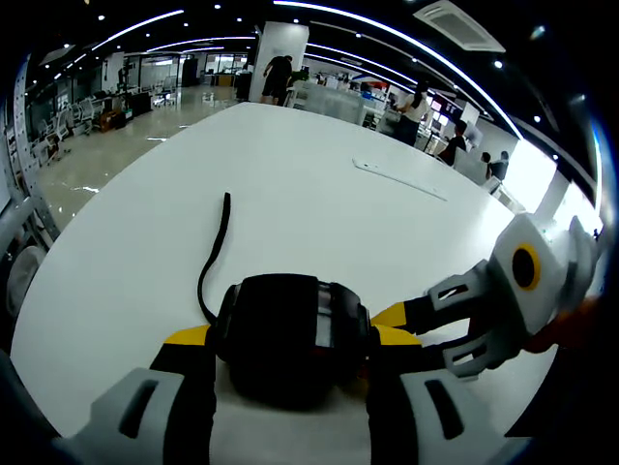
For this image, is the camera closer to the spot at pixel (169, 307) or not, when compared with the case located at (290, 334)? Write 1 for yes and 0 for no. 0
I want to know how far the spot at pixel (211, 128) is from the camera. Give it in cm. Somewhere near 45.4 cm.
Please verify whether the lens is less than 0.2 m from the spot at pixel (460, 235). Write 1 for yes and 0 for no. 0
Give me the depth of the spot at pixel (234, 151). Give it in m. Close to 0.365 m.
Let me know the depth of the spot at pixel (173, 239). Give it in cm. The depth is 18.9 cm.
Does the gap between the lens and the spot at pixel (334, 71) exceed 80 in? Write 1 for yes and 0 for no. 1
